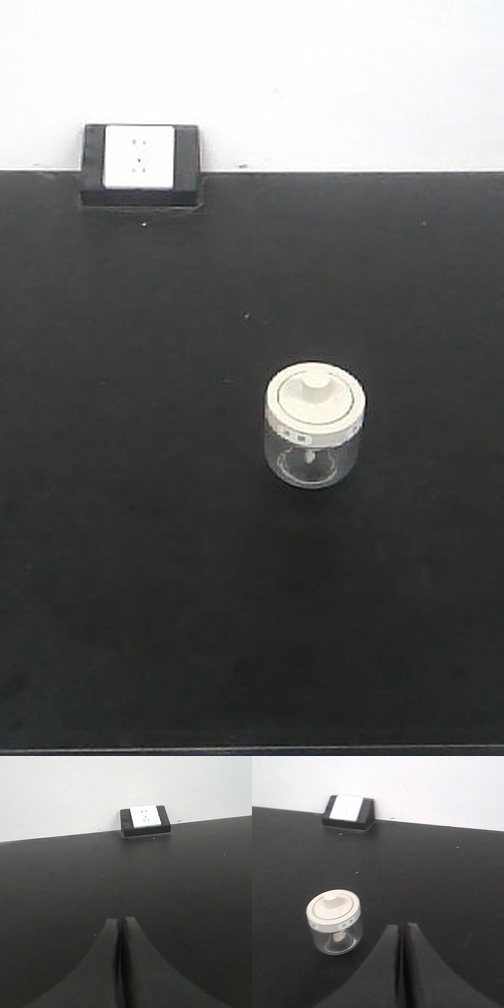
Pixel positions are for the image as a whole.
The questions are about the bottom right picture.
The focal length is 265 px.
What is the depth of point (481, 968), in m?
0.413
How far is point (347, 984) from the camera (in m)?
0.072
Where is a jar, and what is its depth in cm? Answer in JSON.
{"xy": [334, 929], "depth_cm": 38.5}
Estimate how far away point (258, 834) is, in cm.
79.5
